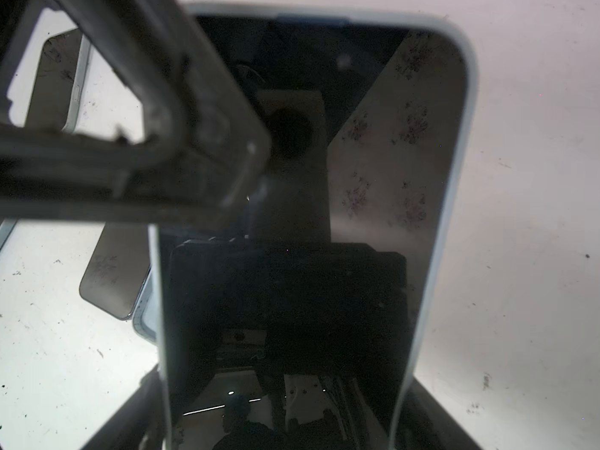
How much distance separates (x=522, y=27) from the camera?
24.8 cm

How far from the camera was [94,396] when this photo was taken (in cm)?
23.7

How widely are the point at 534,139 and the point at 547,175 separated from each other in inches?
1.06

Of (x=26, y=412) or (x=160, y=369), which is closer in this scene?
(x=160, y=369)

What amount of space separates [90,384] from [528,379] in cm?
33.3

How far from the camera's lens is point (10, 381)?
0.842ft

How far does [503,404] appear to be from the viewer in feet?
0.62

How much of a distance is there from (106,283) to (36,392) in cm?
11.5

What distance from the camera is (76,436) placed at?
0.23 metres

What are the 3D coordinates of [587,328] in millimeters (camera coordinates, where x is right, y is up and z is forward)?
(173, -59, 190)

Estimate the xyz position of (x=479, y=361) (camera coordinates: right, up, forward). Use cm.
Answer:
(11.4, -8.2, 19.6)

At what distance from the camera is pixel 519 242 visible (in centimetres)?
20.9

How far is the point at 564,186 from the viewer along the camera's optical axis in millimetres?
212

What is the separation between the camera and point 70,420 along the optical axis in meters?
0.24

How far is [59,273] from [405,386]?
13.31 inches

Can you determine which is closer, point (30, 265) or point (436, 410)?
point (436, 410)

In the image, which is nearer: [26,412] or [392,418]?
[392,418]
